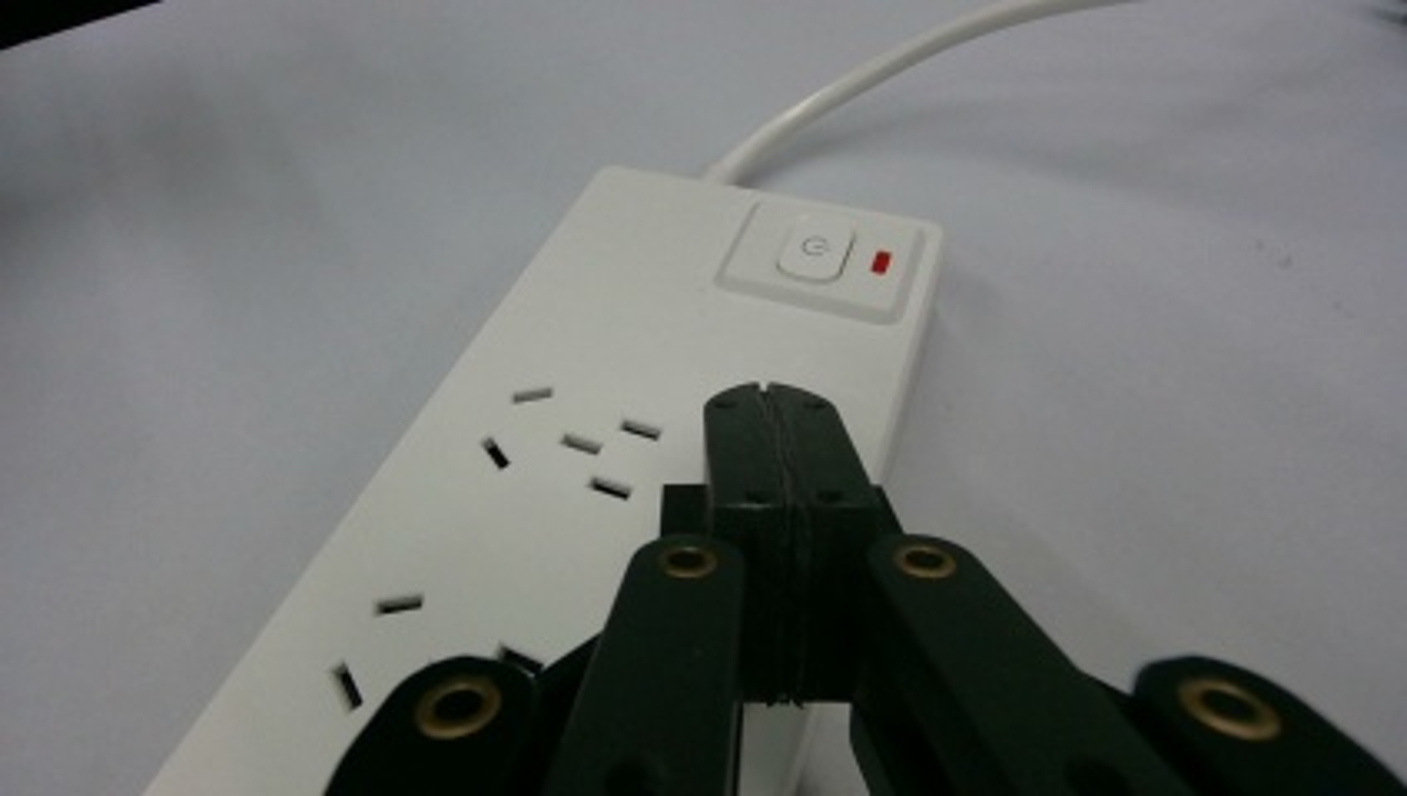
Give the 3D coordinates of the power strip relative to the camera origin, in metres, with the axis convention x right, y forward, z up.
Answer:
(0.000, 0.149, 0.022)
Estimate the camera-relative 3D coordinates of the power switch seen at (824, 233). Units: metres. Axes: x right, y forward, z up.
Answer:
(0.026, 0.152, 0.034)
